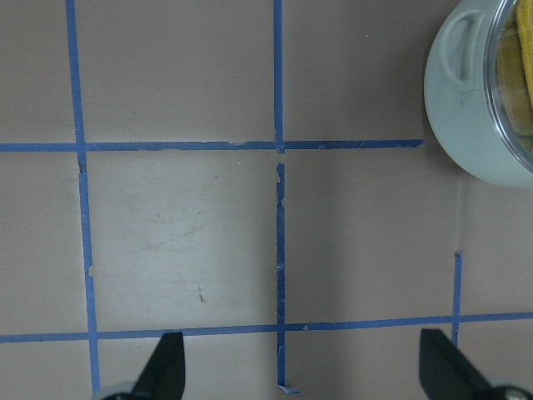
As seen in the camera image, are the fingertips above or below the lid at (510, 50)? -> below
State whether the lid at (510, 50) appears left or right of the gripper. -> right
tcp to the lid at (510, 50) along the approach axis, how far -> 29.1 cm
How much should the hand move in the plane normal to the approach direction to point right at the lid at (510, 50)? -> 25.9 cm to the right and 19.8 cm up
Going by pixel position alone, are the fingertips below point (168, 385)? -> no
